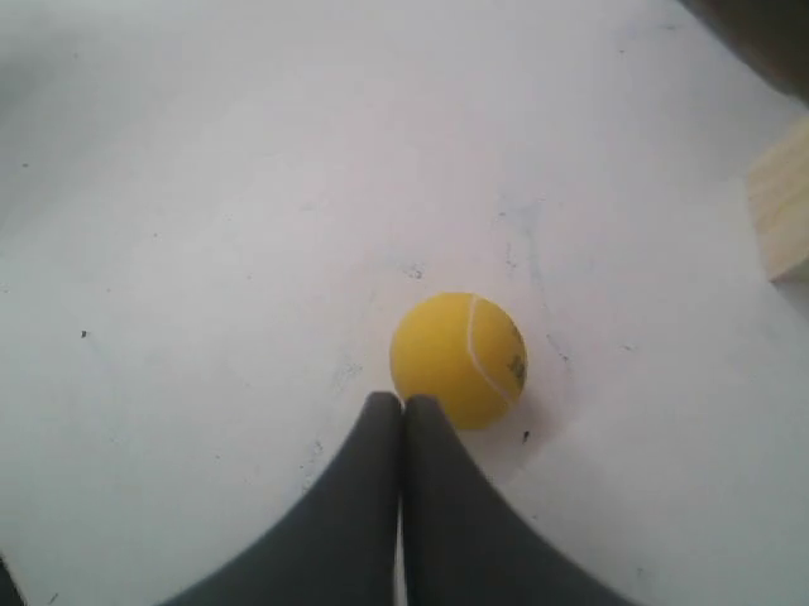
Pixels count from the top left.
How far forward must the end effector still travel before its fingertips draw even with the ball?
Along the gripper's pointing direction, the ball lies ahead of the fingertips by 0.122 metres.
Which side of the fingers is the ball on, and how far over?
The sideways correction needed to align the end effector with the ball is 0.024 metres to the right.
